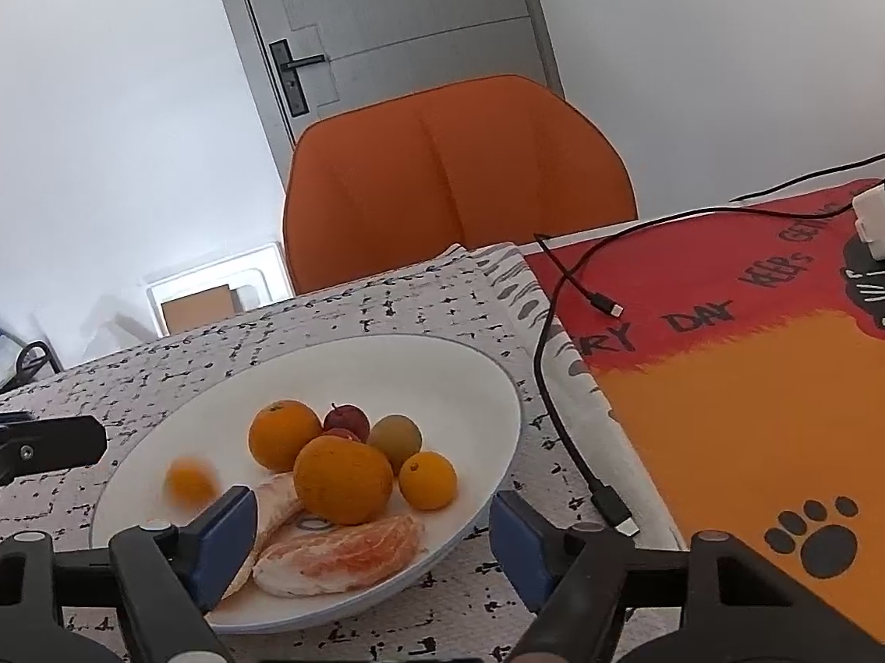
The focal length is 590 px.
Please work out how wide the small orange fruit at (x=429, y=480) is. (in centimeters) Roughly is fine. 2 cm.
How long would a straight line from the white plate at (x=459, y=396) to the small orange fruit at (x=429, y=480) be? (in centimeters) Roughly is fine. 6 cm.
